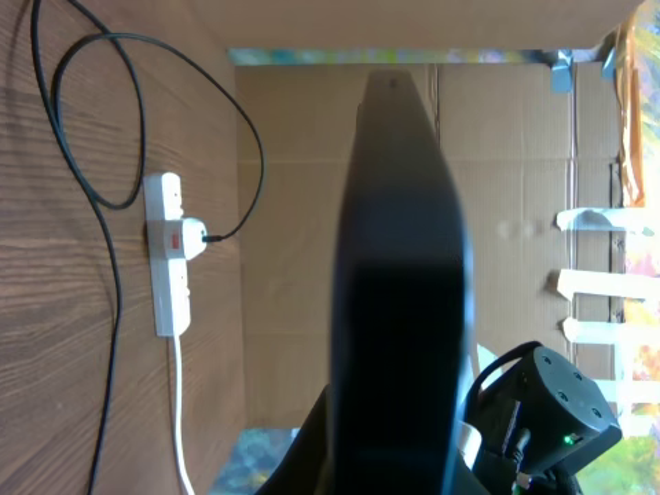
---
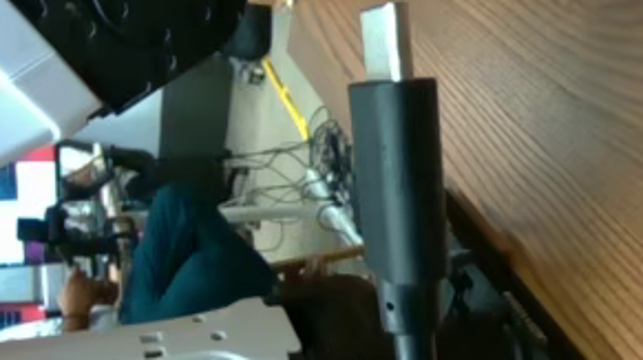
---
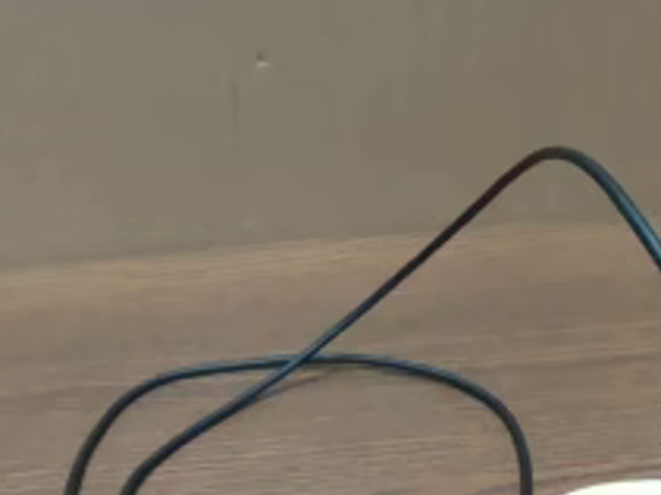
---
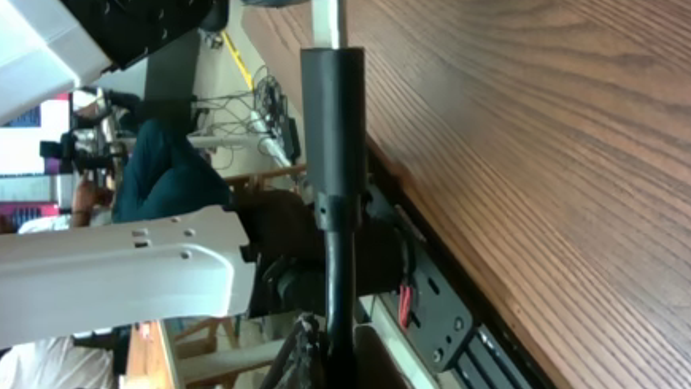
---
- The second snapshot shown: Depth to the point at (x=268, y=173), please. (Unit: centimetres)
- 381.5 cm.
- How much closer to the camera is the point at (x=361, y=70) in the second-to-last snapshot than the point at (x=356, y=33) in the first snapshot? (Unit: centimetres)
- 25.7 cm.
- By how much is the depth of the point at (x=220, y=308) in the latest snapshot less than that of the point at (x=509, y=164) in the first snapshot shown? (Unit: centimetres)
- 60.5 cm.
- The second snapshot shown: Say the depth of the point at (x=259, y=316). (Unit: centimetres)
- 36.1 cm.
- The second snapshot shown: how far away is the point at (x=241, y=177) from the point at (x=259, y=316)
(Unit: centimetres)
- 381.7 cm.
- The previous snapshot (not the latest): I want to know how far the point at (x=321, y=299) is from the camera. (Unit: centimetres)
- 56.1 cm.
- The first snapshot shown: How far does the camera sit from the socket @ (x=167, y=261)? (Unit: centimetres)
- 56.2 cm.
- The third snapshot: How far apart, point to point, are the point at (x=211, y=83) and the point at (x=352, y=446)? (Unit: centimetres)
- 25.9 cm.
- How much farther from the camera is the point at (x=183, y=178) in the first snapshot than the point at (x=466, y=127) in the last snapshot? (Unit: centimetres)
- 26.9 cm.
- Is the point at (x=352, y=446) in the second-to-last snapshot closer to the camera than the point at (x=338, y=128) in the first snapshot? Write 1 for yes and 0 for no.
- 1
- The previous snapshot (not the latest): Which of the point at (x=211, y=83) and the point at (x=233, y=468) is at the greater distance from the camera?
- The point at (x=211, y=83).
